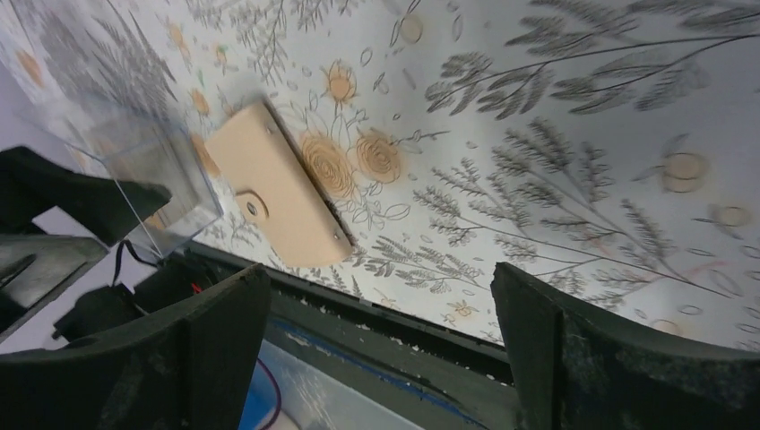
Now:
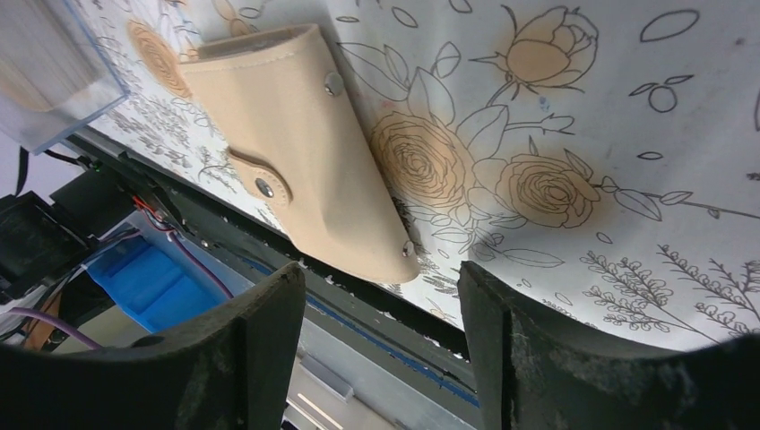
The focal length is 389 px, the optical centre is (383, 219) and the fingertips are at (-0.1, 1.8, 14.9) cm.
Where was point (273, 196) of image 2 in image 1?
[257, 213]
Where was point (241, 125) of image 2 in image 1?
[233, 169]
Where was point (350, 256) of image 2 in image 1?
[307, 251]
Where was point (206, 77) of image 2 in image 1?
[216, 143]
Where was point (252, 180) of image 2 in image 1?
[245, 206]
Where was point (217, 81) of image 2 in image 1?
[220, 143]
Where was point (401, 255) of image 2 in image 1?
[334, 238]
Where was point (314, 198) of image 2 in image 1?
[278, 209]
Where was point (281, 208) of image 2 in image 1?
[263, 221]
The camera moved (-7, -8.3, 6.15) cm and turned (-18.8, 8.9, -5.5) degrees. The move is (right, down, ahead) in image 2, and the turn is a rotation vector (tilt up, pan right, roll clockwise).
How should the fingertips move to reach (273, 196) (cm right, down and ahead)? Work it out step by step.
In image 1: (257, 213)
Lens distortion: small
Without the rotation = (257, 213) rotated by (18.8, -8.9, 5.5) degrees = (182, 57)
Shift in y = 57 - 196 = -139 px
Pixels from centre = 57 - 219 = -162 px
Depth = (focal length * move down - pixels from centre * move ahead) / shift = (389 * (-8.3) - (-162) * 6.15) / (-139) = (-3228.7 - (-996.3)) / (-139) = -2232.4 / (-139) = 16.1 cm
Right of the camera = (x - centre x) * depth / focal length = (273 - 383) * 16.1 / 389 = -4.6 cm
Down from the camera = (y - centre y) * depth / focal length = (196 - 219) * 16.1 / 389 = -1.0 cm
From the fingertips = (right, down, depth) - fingertips = (-4.6, -1.0, 16.1) - (-0.1, 1.8, 14.9) = (-4.5, -2.8, 1.2) cm
Between the fingers? no
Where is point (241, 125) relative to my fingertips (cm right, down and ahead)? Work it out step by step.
In image 1: (233, 169)
Lens distortion: small
Without the rotation = (233, 169) rotated by (18.8, -8.9, 5.5) degrees = (149, -4)
Shift in y = -4 - 125 = -129 px
Pixels from centre = -4 - 219 = -223 px
Depth = (focal length * move down - pixels from centre * move ahead) / shift = (389 * (-8.3) - (-223) * 6.15) / (-129) = (-3228.7 - (-1371.45)) / (-129) = -1857.25 / (-129) = 14.4 cm
Right of the camera = (x - centre x) * depth / focal length = (241 - 383) * 14.4 / 389 = -5.3 cm
Down from the camera = (y - centre y) * depth / focal length = (125 - 219) * 14.4 / 389 = -3.5 cm
From the fingertips = (right, down, depth) - fingertips = (-5.3, -3.5, 14.4) - (-0.1, 1.8, 14.9) = (-5.2, -5.3, -0.5) cm
Between the fingers? no
